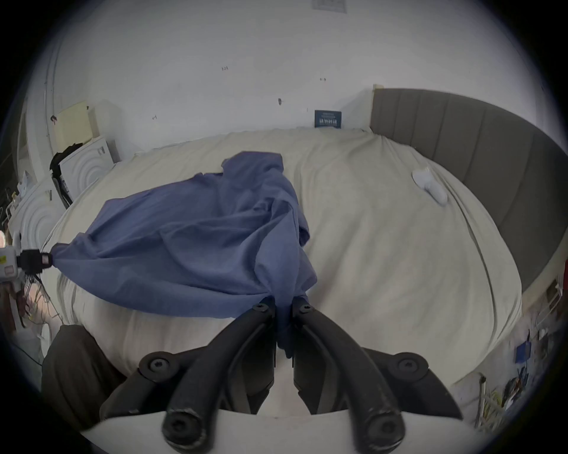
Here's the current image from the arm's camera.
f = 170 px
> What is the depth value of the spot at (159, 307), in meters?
0.165 m
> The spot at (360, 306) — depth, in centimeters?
15.8 cm
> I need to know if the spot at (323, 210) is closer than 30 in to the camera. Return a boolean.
True
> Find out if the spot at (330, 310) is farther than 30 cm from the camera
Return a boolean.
False
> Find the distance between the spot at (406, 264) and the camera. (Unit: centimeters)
18.7 cm
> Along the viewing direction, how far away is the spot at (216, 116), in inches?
36.7 in
